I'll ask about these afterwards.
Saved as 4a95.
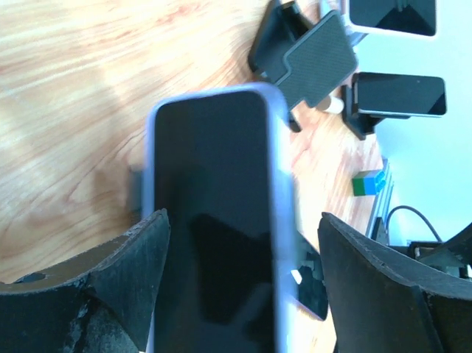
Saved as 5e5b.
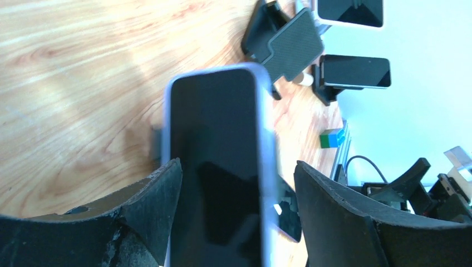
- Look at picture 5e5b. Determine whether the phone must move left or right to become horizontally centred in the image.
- left
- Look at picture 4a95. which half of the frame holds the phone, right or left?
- right
